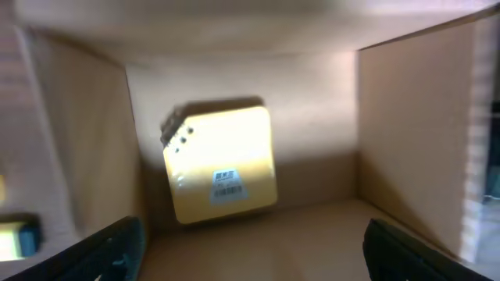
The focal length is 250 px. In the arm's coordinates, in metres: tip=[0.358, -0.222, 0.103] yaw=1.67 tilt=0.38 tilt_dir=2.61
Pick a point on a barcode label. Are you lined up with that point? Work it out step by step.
Barcode label: at (228, 187)
Where the gripper would land: (219, 166)
Gap right in the image ≈ 0.006 m
Gap up in the image ≈ -0.018 m
Image right, in the arm's axes = (cos(yaw), sin(yaw)) = (cos(1.67), sin(1.67)) = (-0.099, 0.995)
Image up, in the arm's axes = (-sin(yaw), cos(yaw)) = (-0.995, -0.099)
Move = gap right × image right + gap up × image up = 0.006 × (-0.099, 0.995) + (-0.018) × (-0.995, -0.099) = (0.017, 0.008) m
New position = tip + move = (0.358, -0.222) + (0.017, 0.008) = (0.375, -0.214) m
Length of the move = √(0.017² + 0.008²) = 0.019 m
Lined up (within 0.02 m)? 0.019 < 0.02, so yes
